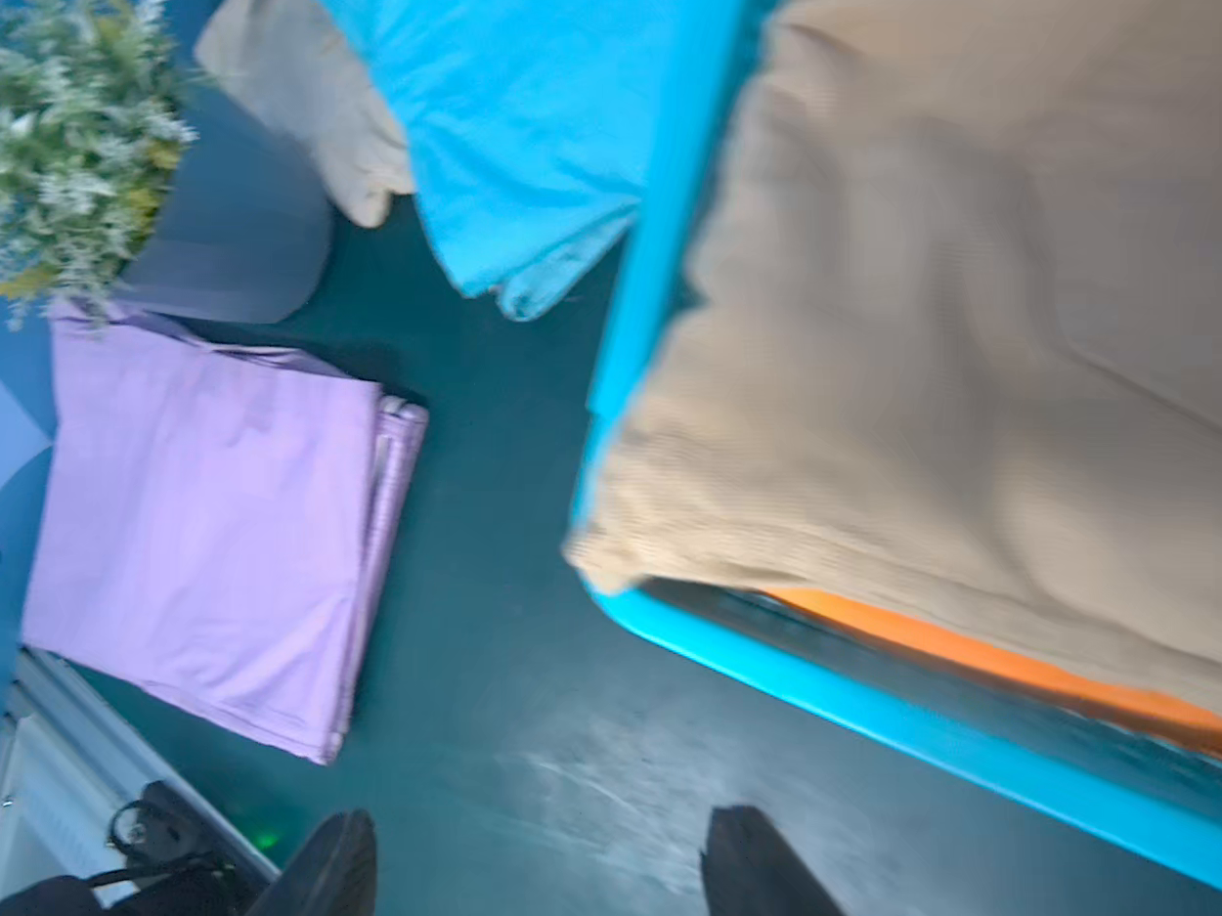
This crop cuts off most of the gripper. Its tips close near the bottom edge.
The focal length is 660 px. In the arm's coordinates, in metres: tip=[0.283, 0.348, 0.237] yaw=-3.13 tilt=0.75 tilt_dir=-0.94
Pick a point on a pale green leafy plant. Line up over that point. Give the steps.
Pale green leafy plant: pixel (45, 142)
Where the gripper would land: (777, 689)
Gap right in the picture ≈ -0.273 m
Gap up in the picture ≈ 0.224 m
Picture right, in the arm's axes = (cos(yaw), sin(yaw)) = (cos(-3.13), sin(-3.13)) = (-1.000, -0.012)
Picture up, in the arm's axes = (-sin(yaw), cos(yaw)) = (0.012, -1.000)
Move = gap right × picture right + gap up × picture up = -0.273 × (-1.000, -0.012) + 0.224 × (0.012, -1.000) = (0.276, -0.221) m
New position = tip + move = (0.283, 0.348) + (0.276, -0.221) = (0.559, 0.127) m
Length of the move = √(0.276² + (-0.221)²) = 0.354 m
Lined up already (within 0.02 m)? 0.354 ≥ 0.02, so no
